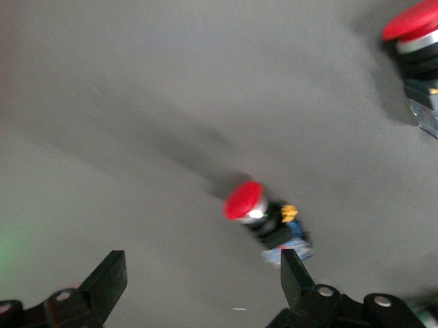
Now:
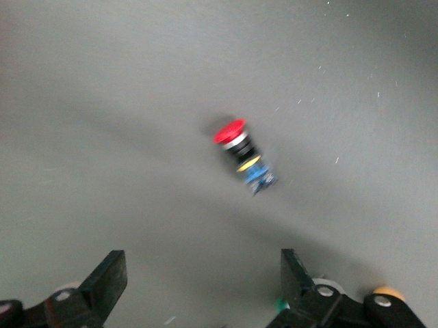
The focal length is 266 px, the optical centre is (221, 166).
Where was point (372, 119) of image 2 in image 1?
out of view
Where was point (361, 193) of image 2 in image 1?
out of view
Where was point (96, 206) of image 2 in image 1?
[159, 145]
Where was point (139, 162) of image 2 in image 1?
[233, 77]
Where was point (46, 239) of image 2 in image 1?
[91, 186]
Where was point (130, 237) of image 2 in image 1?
[204, 194]
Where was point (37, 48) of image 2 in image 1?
out of view
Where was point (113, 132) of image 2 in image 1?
[198, 20]
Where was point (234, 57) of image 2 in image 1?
out of view
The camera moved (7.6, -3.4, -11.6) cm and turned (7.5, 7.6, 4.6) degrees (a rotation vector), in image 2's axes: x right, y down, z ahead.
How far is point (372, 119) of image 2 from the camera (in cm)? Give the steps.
Match in image 1: out of view, so can't triangulate
Depth by eye ≈ 28.9 cm
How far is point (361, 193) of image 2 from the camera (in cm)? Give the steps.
Match in image 1: out of view, so can't triangulate
Depth by eye ≈ 31.9 cm
